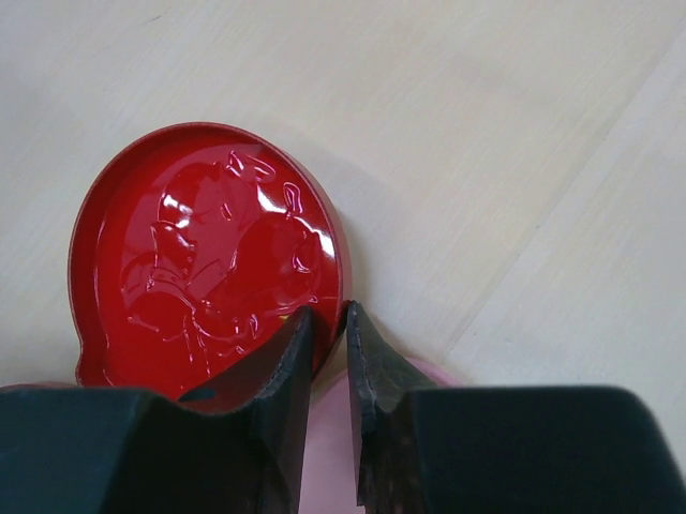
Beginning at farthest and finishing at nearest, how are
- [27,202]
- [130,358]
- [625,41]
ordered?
[27,202], [625,41], [130,358]

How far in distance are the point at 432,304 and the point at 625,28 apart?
0.150 meters

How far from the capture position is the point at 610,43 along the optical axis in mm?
185

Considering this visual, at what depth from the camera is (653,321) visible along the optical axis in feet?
0.530

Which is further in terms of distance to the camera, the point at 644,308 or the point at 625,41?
the point at 625,41

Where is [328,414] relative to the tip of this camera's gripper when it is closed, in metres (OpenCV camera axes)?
(-0.001, 0.043, 0.022)

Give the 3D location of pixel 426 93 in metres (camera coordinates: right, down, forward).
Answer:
(0.037, -0.076, 0.193)

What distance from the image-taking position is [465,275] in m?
0.175

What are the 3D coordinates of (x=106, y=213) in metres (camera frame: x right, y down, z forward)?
(-0.094, -0.018, 0.166)

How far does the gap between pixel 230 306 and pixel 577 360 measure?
134 mm

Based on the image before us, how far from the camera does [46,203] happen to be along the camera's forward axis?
0.212 metres

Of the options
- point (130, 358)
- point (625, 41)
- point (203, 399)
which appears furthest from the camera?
point (625, 41)

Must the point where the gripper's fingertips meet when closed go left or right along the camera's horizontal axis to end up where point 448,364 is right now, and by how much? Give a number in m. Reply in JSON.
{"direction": "right", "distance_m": 0.047}

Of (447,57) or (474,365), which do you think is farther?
(447,57)

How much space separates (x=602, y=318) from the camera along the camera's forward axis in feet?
0.539

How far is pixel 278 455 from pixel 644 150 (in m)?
0.188

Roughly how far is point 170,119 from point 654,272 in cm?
22.6

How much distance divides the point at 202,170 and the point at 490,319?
12.6cm

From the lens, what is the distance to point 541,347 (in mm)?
166

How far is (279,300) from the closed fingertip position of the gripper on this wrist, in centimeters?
1.9

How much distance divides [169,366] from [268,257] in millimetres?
56

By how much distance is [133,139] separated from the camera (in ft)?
0.694

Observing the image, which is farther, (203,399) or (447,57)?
(447,57)

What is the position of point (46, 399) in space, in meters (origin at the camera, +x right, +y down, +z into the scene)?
(-0.024, 0.011, 0.034)

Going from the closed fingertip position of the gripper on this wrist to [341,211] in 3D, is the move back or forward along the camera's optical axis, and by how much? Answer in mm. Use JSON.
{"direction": "forward", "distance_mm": 39}

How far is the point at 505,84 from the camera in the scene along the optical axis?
0.617 feet

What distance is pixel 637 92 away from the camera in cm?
17.9
